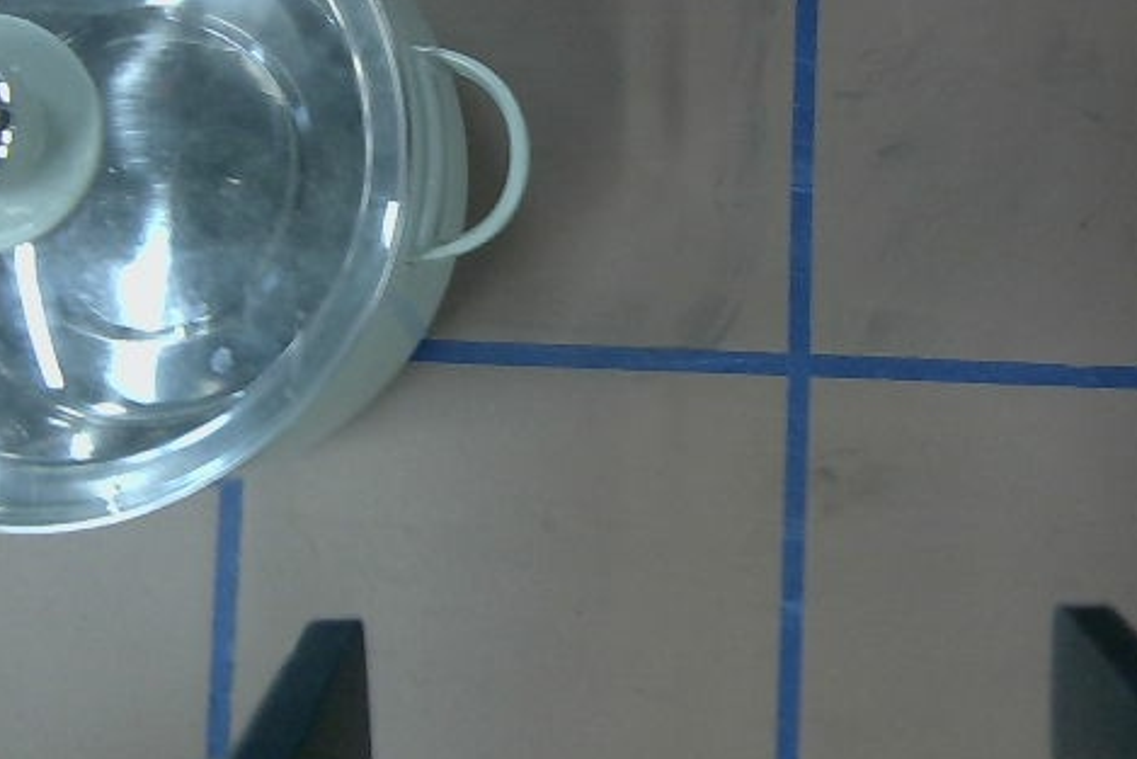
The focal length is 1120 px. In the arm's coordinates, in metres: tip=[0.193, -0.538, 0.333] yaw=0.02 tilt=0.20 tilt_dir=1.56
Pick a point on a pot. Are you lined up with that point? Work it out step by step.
Pot: at (151, 163)
Spot straight below the gripper: (644, 437)
Error right in the image ~ -0.180 m
Error up in the image ~ 0.110 m
Image right, in the arm's axes = (cos(yaw), sin(yaw)) = (cos(0.02), sin(0.02)) = (1.000, 0.020)
Image up, in the arm's axes = (-sin(yaw), cos(yaw)) = (-0.020, 1.000)
Move = error right * image right + error up * image up = -0.180 * (1.000, 0.020) + 0.110 * (-0.020, 1.000) = (-0.182, 0.106) m
Target = tip + move = (0.193, -0.538) + (-0.182, 0.106) = (0.011, -0.432) m
Distance to move = sqrt((-0.182)**2 + 0.106**2) = 0.211 m
Lined up (within 0.02 m)? 0.211 >= 0.02, so no
